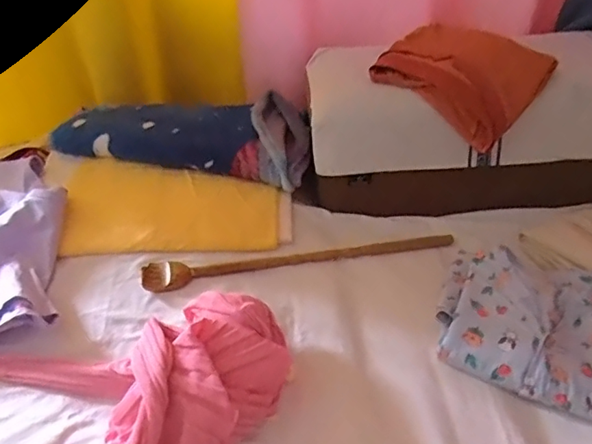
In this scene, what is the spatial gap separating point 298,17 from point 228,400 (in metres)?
0.664

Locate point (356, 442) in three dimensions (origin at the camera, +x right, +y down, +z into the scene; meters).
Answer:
(0.066, 0.241, 0.561)

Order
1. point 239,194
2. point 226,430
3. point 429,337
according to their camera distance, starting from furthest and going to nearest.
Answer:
point 239,194, point 429,337, point 226,430

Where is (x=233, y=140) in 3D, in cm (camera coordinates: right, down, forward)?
(-10.5, -13.8, 86.6)

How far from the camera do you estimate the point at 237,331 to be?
56.7 centimetres

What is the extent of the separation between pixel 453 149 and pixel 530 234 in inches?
6.76

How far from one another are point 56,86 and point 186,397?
77.9cm

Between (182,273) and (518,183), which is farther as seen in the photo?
(518,183)

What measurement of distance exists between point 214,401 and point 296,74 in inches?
25.39

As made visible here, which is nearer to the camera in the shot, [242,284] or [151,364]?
[151,364]

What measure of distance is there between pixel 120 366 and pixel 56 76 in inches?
27.79

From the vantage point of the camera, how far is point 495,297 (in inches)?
25.98

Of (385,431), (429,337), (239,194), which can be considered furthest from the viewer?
(239,194)

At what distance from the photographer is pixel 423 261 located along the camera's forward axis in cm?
74.6

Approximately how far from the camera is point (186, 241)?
720 mm

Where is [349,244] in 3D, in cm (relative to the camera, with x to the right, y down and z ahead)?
(8.1, 3.3, 77.1)

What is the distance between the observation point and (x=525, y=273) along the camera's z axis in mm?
673

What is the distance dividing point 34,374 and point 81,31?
0.603 meters

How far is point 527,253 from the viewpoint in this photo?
28.83 inches

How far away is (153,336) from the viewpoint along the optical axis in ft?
1.813

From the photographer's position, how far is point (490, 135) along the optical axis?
74.2cm

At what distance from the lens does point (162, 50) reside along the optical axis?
0.994 meters

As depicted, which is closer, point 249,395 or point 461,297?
point 249,395
